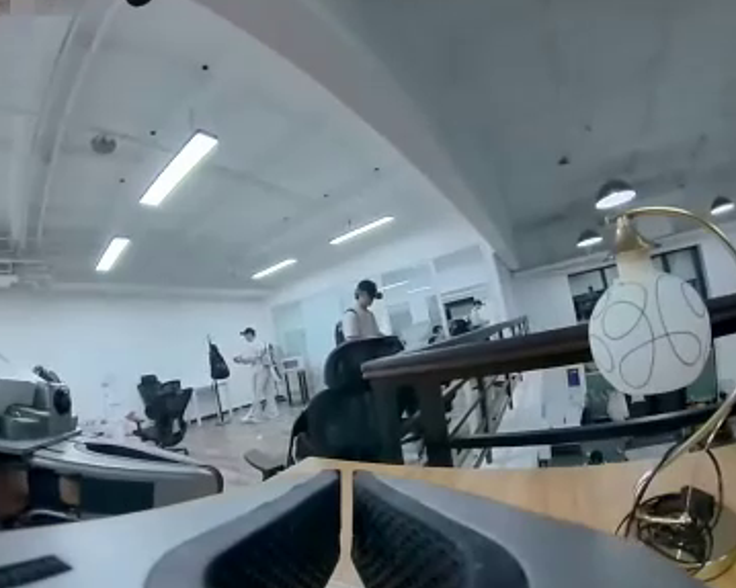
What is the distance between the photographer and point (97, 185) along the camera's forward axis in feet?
9.80

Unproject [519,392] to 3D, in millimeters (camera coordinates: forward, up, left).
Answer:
(3363, -1142, -1814)

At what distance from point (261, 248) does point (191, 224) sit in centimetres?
174.4

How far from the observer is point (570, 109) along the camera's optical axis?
3.10 m

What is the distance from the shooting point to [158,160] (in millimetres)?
3081

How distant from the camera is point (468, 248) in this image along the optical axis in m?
5.14

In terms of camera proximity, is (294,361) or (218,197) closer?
(218,197)

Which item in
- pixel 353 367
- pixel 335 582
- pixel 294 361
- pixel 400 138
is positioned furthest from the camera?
pixel 294 361

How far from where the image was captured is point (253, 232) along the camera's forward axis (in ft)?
17.70

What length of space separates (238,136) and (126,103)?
126.0cm

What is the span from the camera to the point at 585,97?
2902 mm

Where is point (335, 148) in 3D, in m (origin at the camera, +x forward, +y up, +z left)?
(3.894, 1.925, 0.418)

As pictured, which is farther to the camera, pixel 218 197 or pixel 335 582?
pixel 218 197

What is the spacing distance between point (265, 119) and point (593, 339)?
12.095 feet

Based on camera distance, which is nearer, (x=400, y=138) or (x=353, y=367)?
(x=353, y=367)

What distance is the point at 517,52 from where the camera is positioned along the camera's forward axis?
237.0 cm

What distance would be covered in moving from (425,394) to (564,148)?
4.64 m

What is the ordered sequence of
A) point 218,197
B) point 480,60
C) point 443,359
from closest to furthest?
point 443,359 → point 480,60 → point 218,197

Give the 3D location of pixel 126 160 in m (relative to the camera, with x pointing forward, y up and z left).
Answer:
(2.866, 1.594, 2.742)

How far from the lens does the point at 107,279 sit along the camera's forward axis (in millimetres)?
4365

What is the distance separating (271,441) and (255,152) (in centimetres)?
367.7

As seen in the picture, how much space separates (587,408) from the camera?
532.2 centimetres

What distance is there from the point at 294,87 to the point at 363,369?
3.11m
